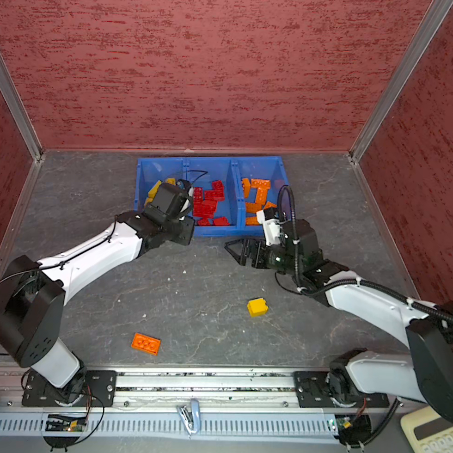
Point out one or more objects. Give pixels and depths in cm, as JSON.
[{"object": "orange brick", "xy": [149, 345], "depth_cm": 81.0}]
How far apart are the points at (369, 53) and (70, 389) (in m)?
1.134
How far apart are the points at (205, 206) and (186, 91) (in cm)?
37.2
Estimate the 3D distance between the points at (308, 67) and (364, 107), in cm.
27.7
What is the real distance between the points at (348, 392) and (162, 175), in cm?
76.4
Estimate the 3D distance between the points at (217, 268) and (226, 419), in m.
0.352
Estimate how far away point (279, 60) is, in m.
0.977
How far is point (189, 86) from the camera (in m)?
1.046
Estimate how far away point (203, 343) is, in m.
0.828
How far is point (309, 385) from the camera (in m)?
0.760
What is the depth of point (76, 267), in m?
0.497
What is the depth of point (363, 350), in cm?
67.4
